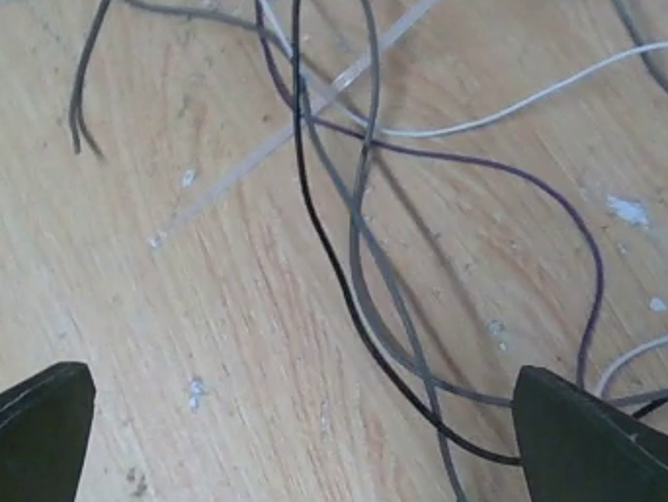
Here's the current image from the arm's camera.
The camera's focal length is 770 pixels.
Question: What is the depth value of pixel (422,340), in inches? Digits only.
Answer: 10.7

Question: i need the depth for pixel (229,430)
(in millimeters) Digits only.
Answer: 274

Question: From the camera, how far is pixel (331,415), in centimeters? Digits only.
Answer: 26.9

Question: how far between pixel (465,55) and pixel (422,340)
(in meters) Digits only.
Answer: 0.114

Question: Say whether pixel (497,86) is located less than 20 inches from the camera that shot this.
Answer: yes

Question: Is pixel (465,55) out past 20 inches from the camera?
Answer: no

